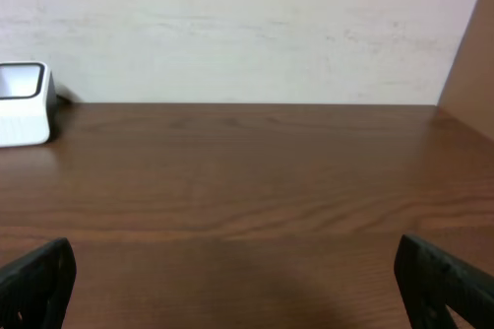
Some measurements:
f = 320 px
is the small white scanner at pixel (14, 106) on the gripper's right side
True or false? False.
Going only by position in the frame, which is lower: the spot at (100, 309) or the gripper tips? The spot at (100, 309).
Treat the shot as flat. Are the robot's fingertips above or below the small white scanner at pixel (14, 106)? Below.
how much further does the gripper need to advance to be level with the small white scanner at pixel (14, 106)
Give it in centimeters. Approximately 33.1 centimeters.
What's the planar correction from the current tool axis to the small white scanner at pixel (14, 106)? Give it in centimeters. 28.7 centimeters to the left, 5.0 centimeters down.
